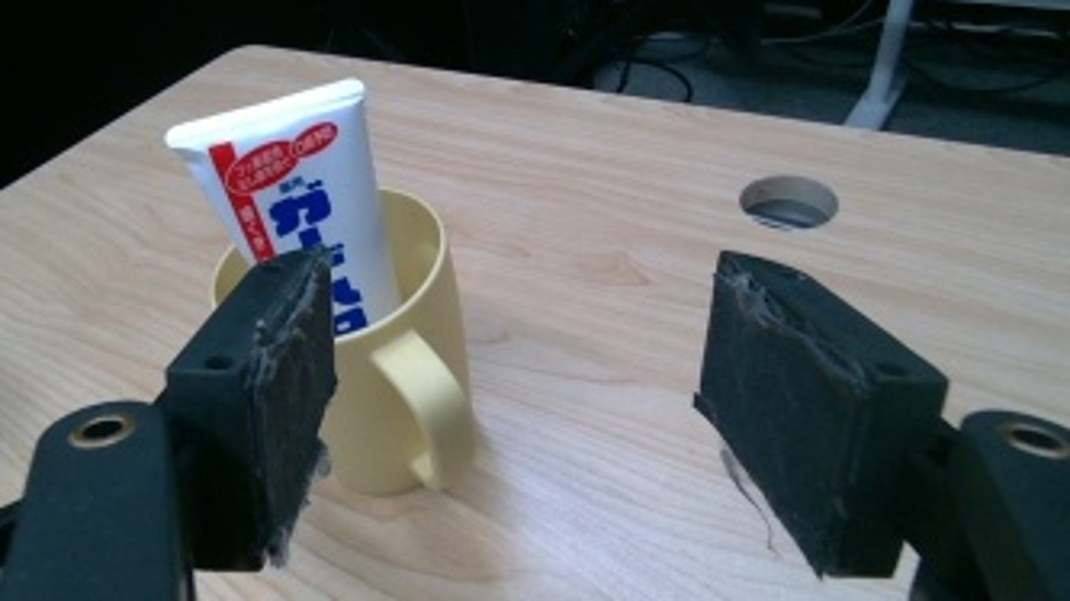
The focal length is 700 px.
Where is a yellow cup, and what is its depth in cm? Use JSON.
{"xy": [396, 429], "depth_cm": 25.2}
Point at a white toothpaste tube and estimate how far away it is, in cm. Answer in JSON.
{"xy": [274, 155], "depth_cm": 21.3}
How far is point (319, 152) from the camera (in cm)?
21.5
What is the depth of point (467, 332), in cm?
35.0
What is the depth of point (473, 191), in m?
0.443
